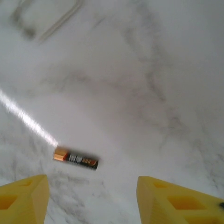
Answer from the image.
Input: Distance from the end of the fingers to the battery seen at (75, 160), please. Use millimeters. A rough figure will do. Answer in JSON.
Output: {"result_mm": 82}
